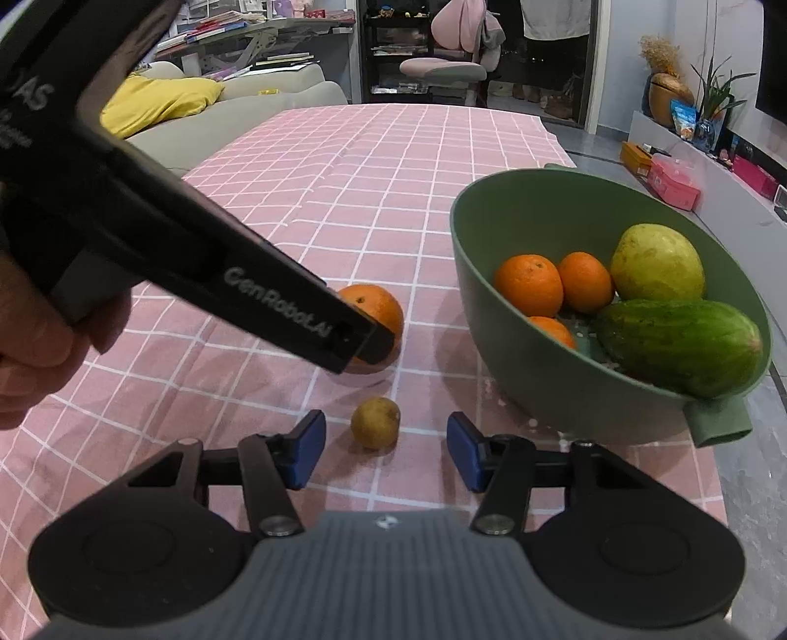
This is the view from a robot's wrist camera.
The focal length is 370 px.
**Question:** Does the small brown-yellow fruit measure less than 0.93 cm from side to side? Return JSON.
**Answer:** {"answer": false}

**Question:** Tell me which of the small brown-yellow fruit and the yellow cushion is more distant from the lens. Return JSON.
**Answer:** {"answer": "yellow cushion"}

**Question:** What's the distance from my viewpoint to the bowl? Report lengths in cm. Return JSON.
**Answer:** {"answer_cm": 15.2}

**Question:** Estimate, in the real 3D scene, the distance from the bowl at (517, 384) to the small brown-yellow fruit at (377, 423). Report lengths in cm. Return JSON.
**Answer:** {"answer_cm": 6.4}

